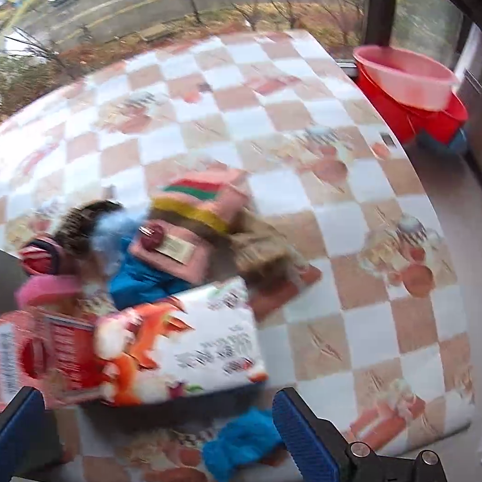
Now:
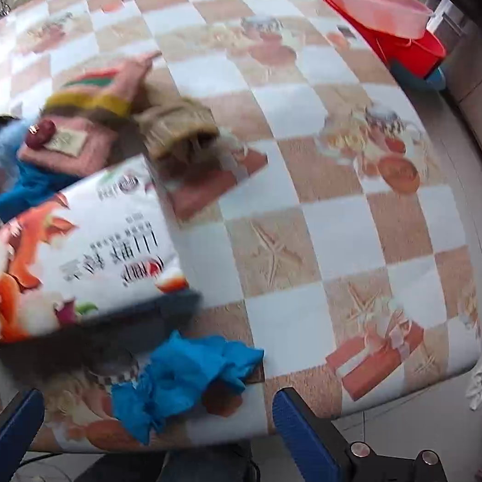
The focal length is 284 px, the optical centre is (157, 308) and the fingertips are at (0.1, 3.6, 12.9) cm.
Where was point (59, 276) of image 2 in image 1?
[175, 363]
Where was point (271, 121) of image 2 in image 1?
[326, 239]
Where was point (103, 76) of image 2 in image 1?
[199, 186]
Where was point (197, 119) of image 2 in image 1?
[278, 246]
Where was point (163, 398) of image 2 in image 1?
[235, 452]
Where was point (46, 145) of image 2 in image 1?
[158, 248]
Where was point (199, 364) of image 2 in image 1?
[271, 430]
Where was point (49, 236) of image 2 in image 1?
[167, 331]
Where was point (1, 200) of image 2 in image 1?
[117, 288]
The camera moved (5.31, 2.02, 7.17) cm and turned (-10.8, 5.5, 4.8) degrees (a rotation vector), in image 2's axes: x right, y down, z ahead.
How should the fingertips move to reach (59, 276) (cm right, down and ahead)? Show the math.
In image 1: (175, 363)
Lens distortion: small
Without the rotation = (175, 363) rotated by (10.8, -5.5, -4.8) degrees = (150, 308)
Disparity in x = 150 - 59 = 91 px
Pixels from centre = 150 - 157 = -7 px
Depth = (focal length * move right - pixels from centre * move ahead) / disparity = (284 * 5.31 - (-7) * 7.17) / 91 = (1508.04 - (-50.19)) / 91 = 1558.23 / 91 = 17.1 cm
Right of the camera ~ -6.2 cm
Down from the camera ~ -2.0 cm
Offset = (right, down, depth) - fingertips = (-6.2, -2.0, 17.1) - (0.1, 3.6, 12.9) = (-6.3, -5.6, 4.2) cm
Between the fingers? no
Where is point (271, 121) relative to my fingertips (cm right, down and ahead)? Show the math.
In image 1: (326, 239)
Lens distortion: too large to triangulate
Depth ~ 18.5 cm
Right of the camera ~ 9.5 cm
Down from the camera ~ -15.6 cm
Offset = (right, down, depth) - fingertips = (9.5, -15.6, 18.5) - (0.1, 3.6, 12.9) = (9.4, -19.2, 5.6) cm
Between the fingers? no
